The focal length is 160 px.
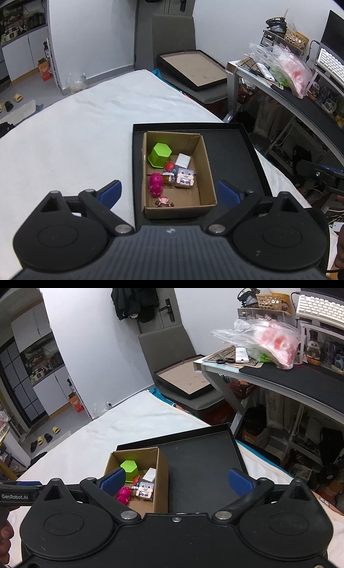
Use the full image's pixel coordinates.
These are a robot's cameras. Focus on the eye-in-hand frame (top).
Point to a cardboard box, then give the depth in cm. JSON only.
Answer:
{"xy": [206, 172], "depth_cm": 39.2}

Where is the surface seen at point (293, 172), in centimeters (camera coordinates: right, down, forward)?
(75.4, 17.9, 75.1)

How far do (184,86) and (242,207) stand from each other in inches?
33.38

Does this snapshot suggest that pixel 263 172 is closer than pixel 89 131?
Yes

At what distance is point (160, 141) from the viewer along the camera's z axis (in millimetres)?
451

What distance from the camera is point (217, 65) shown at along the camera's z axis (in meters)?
1.05

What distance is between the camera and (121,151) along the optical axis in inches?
19.73

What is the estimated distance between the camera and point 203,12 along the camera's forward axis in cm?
87.5

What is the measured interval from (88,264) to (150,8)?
1.80 metres

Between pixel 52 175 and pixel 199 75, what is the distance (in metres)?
0.92

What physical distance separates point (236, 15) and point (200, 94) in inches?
25.61

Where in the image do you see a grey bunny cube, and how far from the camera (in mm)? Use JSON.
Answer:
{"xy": [185, 178], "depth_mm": 415}

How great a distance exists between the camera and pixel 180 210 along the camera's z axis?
325 millimetres

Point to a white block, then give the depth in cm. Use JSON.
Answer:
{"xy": [183, 161], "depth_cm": 46.7}

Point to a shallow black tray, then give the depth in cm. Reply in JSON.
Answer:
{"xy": [234, 155], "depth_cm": 54.2}

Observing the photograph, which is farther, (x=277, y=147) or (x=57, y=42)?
(x=57, y=42)

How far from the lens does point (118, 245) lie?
4.8 centimetres

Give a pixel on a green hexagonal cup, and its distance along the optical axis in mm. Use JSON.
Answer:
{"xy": [160, 155], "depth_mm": 424}

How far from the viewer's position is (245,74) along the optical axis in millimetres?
520

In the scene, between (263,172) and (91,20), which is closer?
(263,172)

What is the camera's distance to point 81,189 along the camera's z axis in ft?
1.31

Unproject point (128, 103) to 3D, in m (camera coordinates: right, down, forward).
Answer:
(-0.179, -0.173, 0.662)
